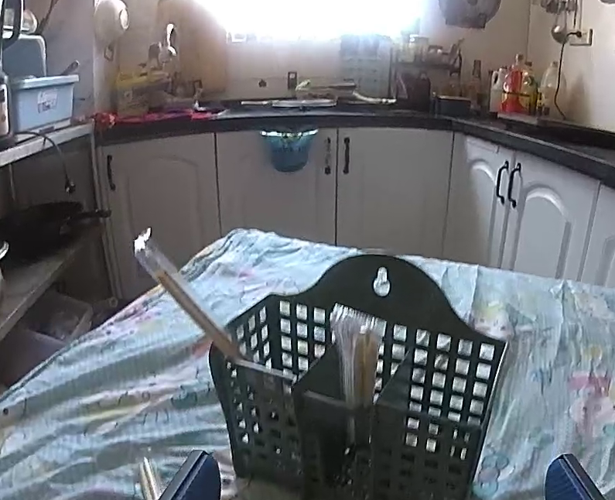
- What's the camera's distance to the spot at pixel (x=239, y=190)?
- 64.4 in
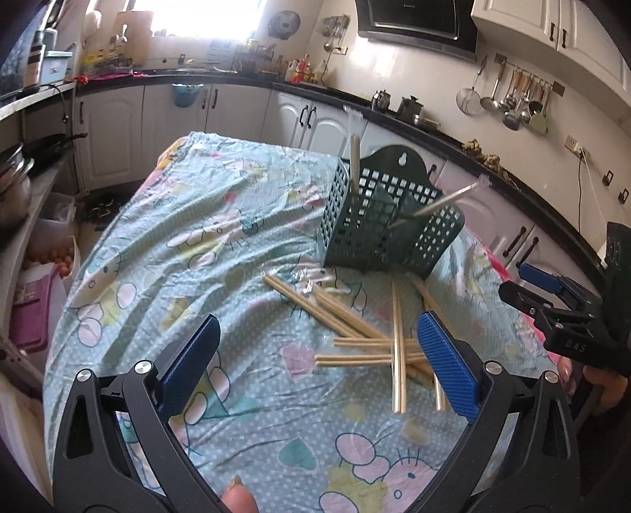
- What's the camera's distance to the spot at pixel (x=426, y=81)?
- 43.5 in
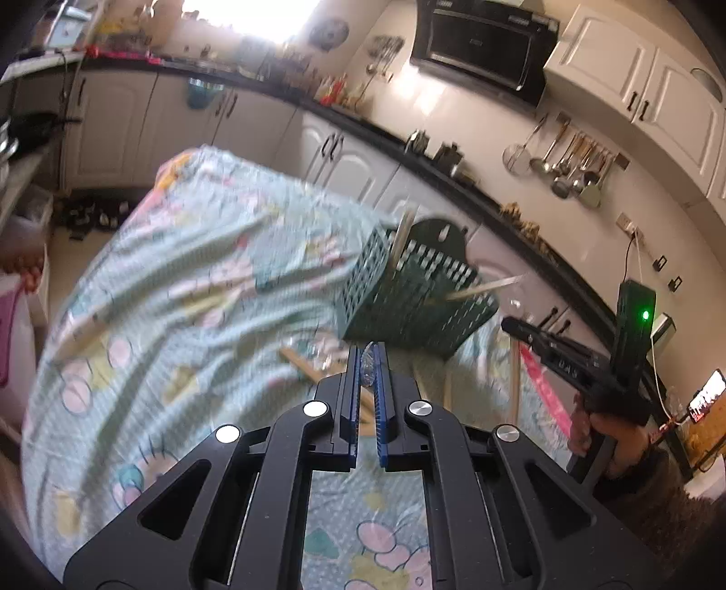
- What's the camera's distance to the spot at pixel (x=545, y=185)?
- 43.3 in
